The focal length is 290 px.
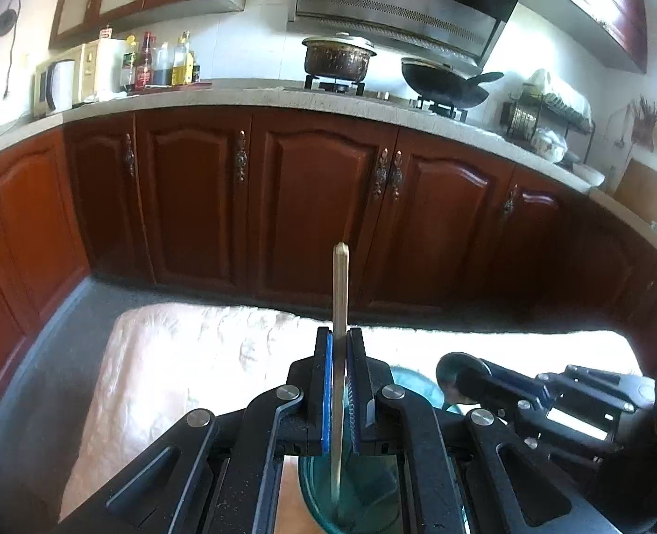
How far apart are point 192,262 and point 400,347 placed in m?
0.86

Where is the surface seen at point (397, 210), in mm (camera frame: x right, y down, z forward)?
(205, -168, 835)

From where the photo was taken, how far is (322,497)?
0.13m

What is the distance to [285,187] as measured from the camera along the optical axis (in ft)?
2.63

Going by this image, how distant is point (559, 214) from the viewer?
794 mm

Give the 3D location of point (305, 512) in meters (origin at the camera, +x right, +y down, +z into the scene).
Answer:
(-0.022, 0.215, 0.183)

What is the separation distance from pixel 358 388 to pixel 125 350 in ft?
0.99

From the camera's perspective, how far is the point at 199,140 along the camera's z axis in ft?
2.34

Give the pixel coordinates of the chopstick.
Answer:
(341, 286)

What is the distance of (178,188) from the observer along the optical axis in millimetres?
797

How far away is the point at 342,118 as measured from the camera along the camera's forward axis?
2.249ft

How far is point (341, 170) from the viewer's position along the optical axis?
77.2 centimetres

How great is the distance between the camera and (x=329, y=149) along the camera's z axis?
0.74 metres

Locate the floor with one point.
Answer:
(42, 384)

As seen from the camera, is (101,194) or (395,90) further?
(395,90)

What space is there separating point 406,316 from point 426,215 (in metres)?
0.43

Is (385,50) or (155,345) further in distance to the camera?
(385,50)

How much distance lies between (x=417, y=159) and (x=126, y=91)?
1137 mm

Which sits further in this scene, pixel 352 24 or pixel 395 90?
pixel 395 90

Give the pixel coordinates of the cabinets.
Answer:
[322, 207]
